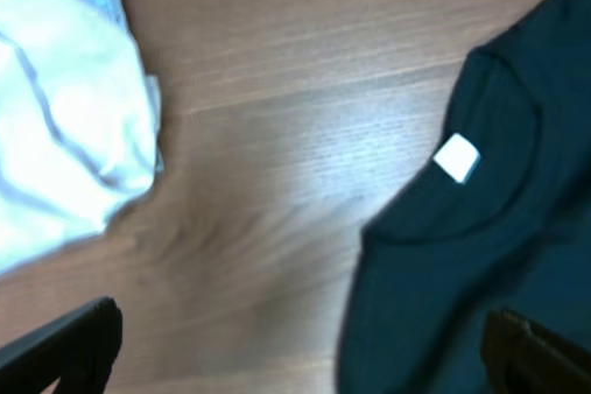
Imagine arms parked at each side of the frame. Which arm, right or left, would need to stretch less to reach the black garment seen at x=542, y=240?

right

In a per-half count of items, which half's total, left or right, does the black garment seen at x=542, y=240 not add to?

left

